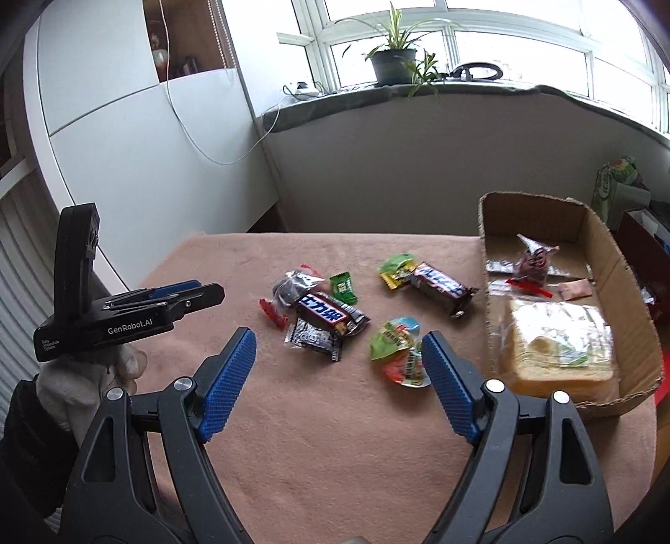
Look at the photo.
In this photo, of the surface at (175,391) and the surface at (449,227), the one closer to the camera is the surface at (175,391).
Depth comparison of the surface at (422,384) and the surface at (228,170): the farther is the surface at (228,170).
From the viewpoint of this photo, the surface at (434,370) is 9.4 centimetres away.
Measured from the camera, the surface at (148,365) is 25.6 centimetres away.
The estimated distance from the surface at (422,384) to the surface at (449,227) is 69.2 centimetres.
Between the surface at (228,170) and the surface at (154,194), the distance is 26.0 centimetres.
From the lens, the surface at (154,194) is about 46.7 centimetres away.
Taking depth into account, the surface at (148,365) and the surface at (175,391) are 28.9 centimetres apart.
